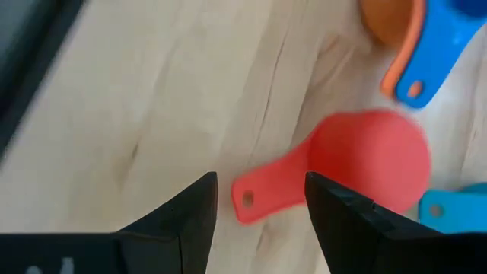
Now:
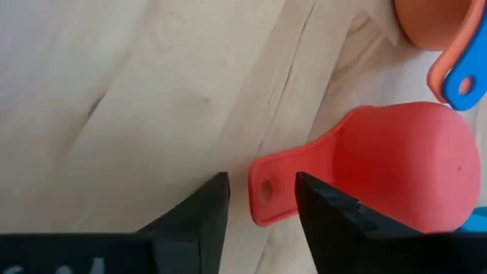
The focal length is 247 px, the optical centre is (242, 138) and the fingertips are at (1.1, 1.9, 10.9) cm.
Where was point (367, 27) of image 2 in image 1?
[338, 44]
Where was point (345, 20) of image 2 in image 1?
[314, 45]
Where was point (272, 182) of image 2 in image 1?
[253, 191]
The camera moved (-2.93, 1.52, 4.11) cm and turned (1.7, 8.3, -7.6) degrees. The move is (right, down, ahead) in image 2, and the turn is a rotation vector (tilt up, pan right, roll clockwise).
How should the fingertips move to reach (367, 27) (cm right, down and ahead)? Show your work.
Same point in image 1: (338, 44)
Lens distortion: small
Without the rotation = (338, 44) rotated by (-1.7, -8.3, 7.6) degrees = (308, 67)
Disparity in x = 308 - 367 = -59 px
Pixels from centre = 308 - 242 = 66 px
Depth = (focal length · move right - pixels from centre · move ahead) / disparity = (247 · (-2.93) - 66 · 4.11) / (-59) = (-723.71 - 271.26) / (-59) = -994.97 / (-59) = 16.9 cm
Right of the camera ≈ 8.7 cm
Down from the camera ≈ -7.7 cm
Offset = (right, down, depth) - fingertips = (8.7, -7.7, 16.9) - (1.1, 1.9, 10.9) = (7.6, -9.6, 6.0) cm
If I closed now, would that point be between the fingertips? no
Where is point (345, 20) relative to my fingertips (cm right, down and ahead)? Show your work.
Same point in image 1: (314, 45)
Lens distortion: small
Without the rotation = (314, 45) rotated by (-1.7, -8.3, 7.6) degrees = (287, 64)
Disparity in x = 287 - 345 = -58 px
Pixels from centre = 287 - 242 = 45 px
Depth = (focal length · move right - pixels from centre · move ahead) / disparity = (247 · (-2.93) - 45 · 4.11) / (-58) = (-723.71 - 184.95) / (-58) = -908.66 / (-58) = 15.7 cm
Right of the camera = (x - centre x) · depth / focal length = (345 - 242) · 15.7 / 247 = 6.5 cm
Down from the camera = (y - centre y) · depth / focal length = (20 - 138) · 15.7 / 247 = -7.5 cm
Offset = (right, down, depth) - fingertips = (6.5, -7.5, 15.7) - (1.1, 1.9, 10.9) = (5.4, -9.4, 4.8) cm
If I closed now, would that point be between the fingertips? no
